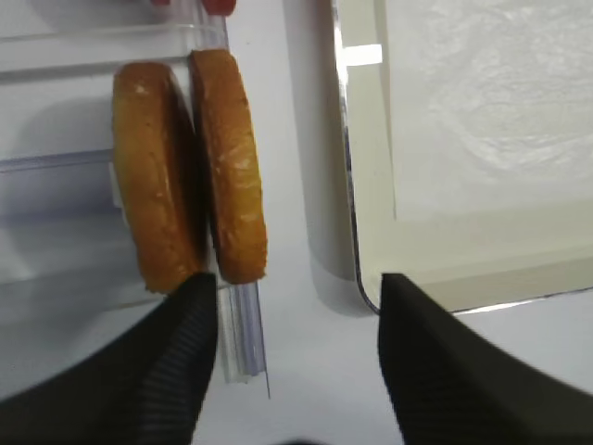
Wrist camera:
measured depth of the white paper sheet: 10.5 inches
